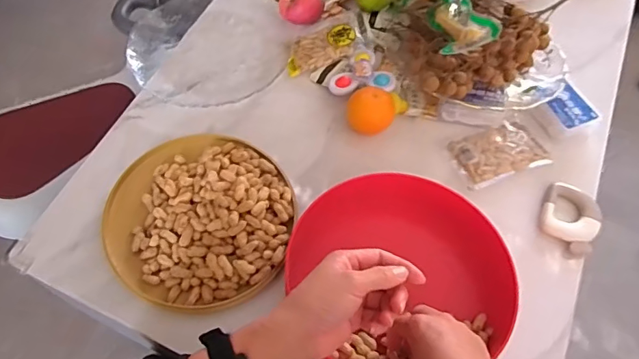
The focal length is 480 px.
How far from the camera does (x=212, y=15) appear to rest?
78.4cm

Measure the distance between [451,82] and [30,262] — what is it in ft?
1.919

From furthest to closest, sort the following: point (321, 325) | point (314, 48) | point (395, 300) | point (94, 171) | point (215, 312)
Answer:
point (314, 48) → point (94, 171) → point (215, 312) → point (395, 300) → point (321, 325)

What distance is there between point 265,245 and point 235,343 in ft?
0.582

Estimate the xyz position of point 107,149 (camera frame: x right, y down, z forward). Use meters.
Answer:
(-0.296, -0.042, 0.639)

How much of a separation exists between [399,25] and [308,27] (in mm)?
141

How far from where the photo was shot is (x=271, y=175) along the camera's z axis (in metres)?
0.616

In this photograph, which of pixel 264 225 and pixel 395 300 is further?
pixel 264 225

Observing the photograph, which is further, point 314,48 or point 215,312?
point 314,48

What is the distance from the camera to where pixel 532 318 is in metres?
0.583

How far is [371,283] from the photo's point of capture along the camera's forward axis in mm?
417

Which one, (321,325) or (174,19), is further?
(174,19)

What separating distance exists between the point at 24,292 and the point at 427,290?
2.336 feet

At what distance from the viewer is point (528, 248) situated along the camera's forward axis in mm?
633

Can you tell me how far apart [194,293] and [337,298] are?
21.5 cm

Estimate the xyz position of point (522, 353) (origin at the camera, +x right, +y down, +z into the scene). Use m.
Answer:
(0.227, 0.198, 0.558)

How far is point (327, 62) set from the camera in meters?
0.732

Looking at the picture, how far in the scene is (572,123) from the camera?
0.687 metres

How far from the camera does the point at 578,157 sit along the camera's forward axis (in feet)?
2.251

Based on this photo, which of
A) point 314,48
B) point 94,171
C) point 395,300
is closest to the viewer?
point 395,300

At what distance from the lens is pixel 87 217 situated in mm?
578

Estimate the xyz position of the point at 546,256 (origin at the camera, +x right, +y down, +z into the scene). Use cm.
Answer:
(28.2, 9.8, 62.7)

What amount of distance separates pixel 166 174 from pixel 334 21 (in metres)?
0.364
